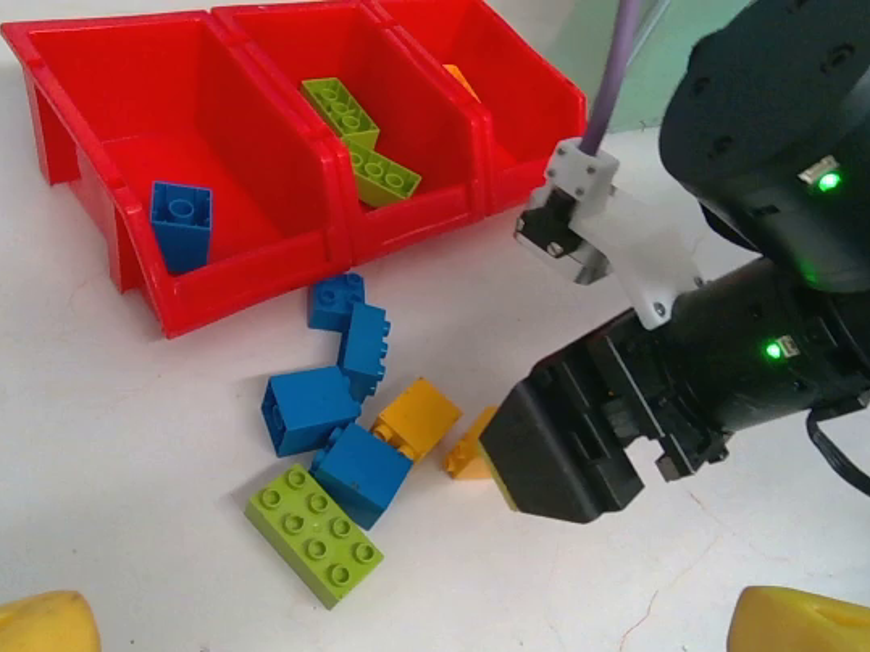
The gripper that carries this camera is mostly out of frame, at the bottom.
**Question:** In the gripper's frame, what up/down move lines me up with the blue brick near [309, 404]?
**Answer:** 7 centimetres down

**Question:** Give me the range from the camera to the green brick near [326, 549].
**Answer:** 29 centimetres

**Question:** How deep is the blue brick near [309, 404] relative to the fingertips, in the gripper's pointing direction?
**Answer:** 21 centimetres

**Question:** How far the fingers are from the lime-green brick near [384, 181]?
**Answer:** 39 centimetres

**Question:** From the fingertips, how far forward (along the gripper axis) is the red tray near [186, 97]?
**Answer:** 39 centimetres

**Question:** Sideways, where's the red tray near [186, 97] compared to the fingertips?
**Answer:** 15 centimetres to the left

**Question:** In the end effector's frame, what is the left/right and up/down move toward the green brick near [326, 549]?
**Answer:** 4 centimetres to the left and 12 centimetres down

